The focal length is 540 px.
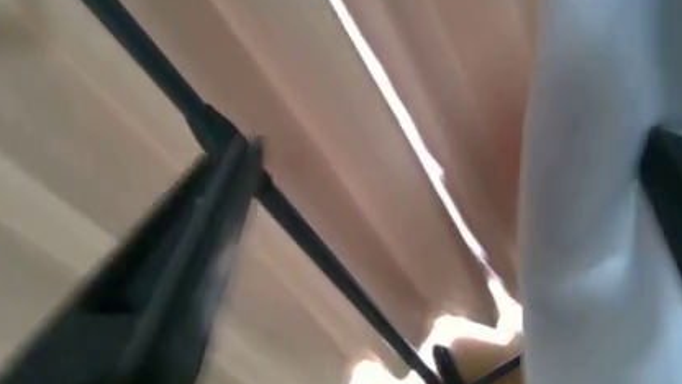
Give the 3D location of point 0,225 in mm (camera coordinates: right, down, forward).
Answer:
(-345, 33, 592)

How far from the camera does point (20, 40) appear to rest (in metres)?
0.491

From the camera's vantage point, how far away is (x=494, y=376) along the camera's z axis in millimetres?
1008

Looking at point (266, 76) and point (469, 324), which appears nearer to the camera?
point (266, 76)

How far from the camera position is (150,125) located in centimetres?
57.9

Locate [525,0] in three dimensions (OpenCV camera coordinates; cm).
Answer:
(22.0, -22.9, 60.6)

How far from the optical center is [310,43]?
0.571 m

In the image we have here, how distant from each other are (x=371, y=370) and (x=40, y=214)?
25.21 inches

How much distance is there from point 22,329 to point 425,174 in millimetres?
540

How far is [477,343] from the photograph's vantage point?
3.493 ft

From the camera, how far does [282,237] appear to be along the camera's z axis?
73.9cm

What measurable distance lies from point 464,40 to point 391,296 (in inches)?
19.63

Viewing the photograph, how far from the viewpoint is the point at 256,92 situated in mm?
630

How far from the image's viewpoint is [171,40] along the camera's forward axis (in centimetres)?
56.6

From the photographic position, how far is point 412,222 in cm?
80.0

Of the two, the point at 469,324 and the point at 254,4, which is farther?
the point at 469,324

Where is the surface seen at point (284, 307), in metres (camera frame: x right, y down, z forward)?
(-0.082, 0.172, 0.821)

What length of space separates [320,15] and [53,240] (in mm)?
376

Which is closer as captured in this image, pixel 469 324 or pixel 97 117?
pixel 97 117

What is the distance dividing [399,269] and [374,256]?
0.059m

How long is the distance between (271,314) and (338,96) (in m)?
0.368
